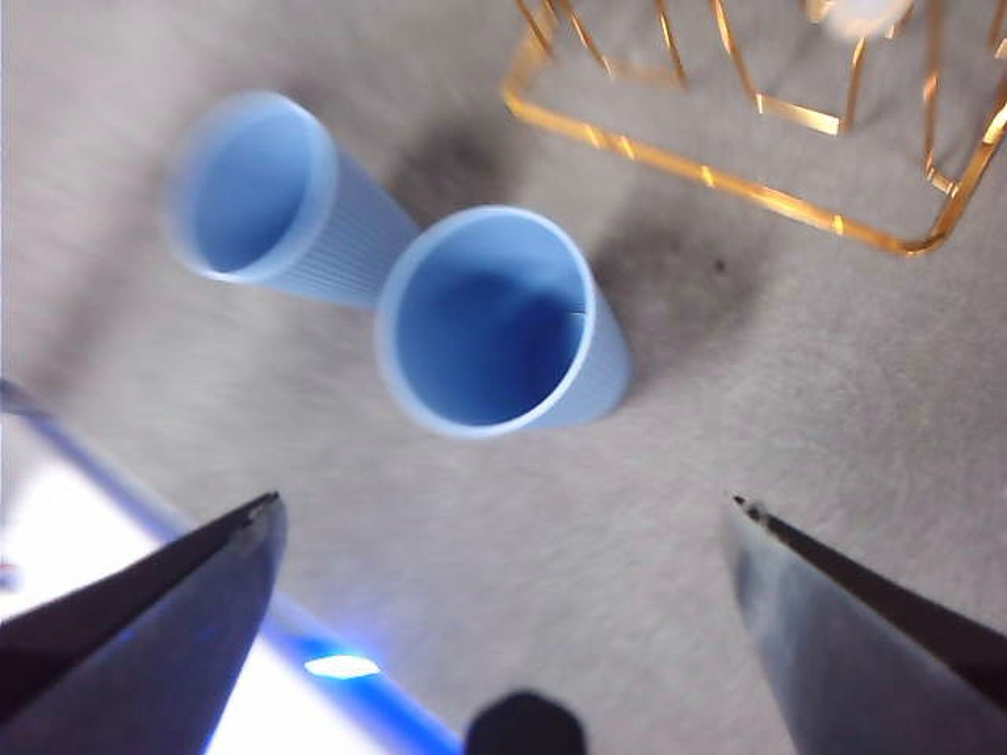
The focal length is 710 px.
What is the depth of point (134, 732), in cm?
8.7
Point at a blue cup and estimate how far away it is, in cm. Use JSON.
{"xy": [274, 208], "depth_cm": 35.3}
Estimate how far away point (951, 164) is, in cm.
29.9
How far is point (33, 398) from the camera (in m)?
0.489
